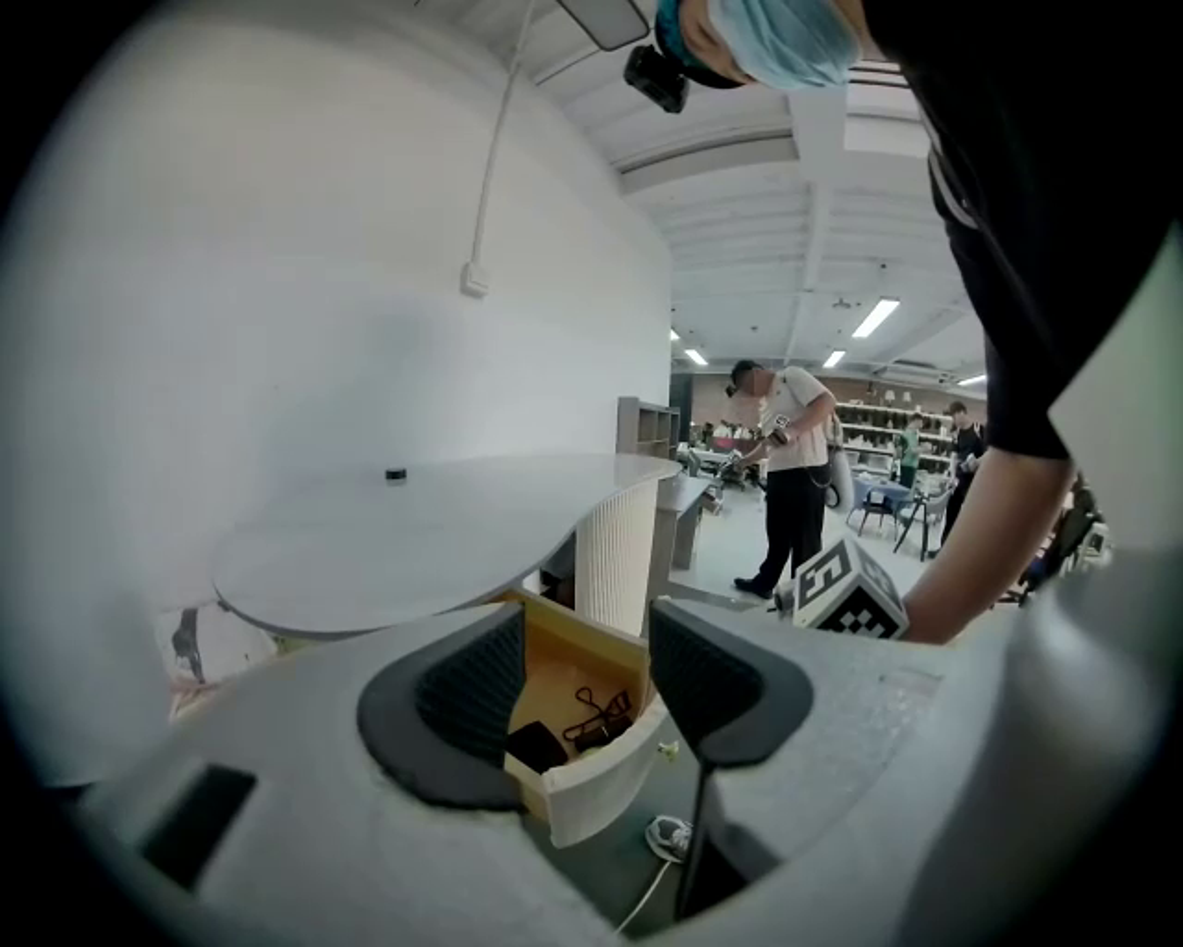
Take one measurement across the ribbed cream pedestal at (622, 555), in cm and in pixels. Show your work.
Real size ≈ 26.9 cm
Edges: (577, 551), (648, 558)
Size in the image = √((648 - 577)² + (558 - 551)²) = 71 px
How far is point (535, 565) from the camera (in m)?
0.278
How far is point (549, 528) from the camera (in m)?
0.372
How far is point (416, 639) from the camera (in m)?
0.074
